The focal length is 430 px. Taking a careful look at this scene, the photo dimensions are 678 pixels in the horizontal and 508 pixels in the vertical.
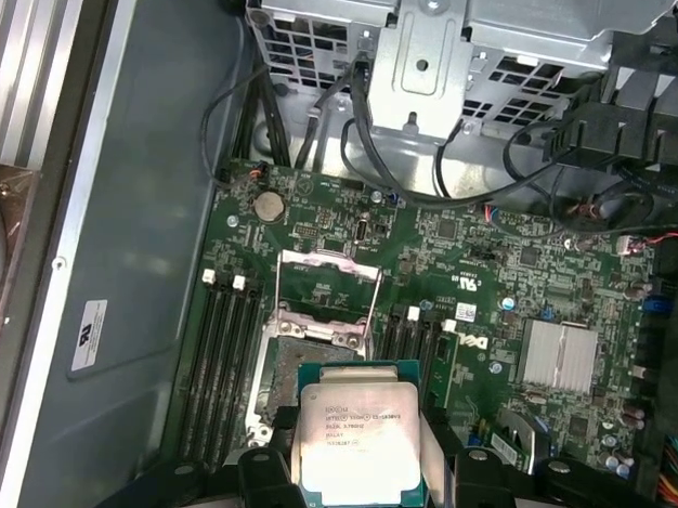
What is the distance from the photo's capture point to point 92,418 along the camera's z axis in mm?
201

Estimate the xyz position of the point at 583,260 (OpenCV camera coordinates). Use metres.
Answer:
(0.167, 0.004, 0.292)

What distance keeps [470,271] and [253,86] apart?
20.5cm

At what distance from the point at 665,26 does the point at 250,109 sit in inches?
9.89

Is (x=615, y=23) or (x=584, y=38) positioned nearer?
(x=615, y=23)

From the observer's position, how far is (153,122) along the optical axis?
194mm

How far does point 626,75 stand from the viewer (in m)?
0.221

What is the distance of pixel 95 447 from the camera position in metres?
0.211

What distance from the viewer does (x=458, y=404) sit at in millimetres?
286

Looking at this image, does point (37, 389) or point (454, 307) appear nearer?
point (37, 389)

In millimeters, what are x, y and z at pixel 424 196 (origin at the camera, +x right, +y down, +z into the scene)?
(58, -39, 296)

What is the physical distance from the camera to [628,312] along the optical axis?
0.289m

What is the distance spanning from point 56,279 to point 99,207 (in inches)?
1.21

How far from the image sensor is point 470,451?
0.377ft

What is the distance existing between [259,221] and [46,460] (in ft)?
0.580

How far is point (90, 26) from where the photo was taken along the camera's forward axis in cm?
15.2

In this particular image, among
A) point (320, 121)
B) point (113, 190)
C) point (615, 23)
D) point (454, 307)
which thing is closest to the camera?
point (113, 190)

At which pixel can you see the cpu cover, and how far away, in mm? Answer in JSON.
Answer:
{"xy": [326, 285], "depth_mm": 293}
